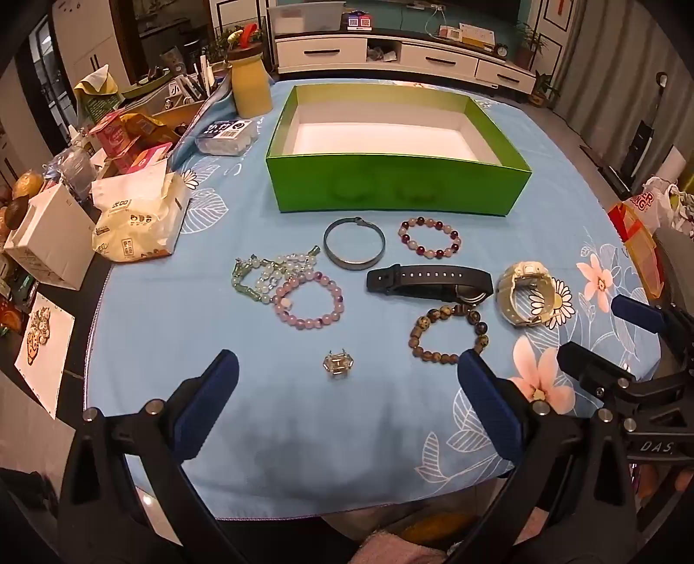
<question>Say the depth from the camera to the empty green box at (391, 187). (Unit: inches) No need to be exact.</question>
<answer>I'd estimate 10 in.</answer>
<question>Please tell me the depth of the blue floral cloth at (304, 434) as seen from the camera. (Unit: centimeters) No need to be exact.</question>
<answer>The depth is 17 cm.</answer>
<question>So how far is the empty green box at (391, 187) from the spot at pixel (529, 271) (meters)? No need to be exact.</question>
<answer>About 0.16 m, straight-line.</answer>
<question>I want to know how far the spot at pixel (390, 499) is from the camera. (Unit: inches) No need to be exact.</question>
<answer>6 in.</answer>
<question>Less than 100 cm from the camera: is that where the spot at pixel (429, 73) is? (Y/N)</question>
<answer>N</answer>
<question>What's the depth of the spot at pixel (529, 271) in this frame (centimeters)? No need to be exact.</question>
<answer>About 20 cm from the camera.</answer>
